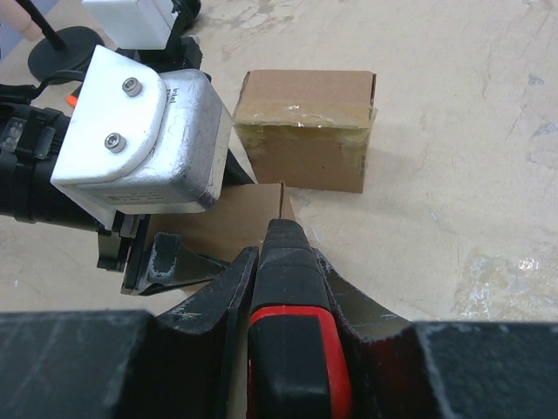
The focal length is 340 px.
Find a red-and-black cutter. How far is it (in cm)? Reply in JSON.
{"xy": [299, 375], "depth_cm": 5.4}
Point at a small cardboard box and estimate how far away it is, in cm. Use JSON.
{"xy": [302, 121], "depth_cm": 26.8}
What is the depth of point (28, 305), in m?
0.343
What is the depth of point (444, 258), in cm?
30.6
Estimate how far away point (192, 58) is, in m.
0.116
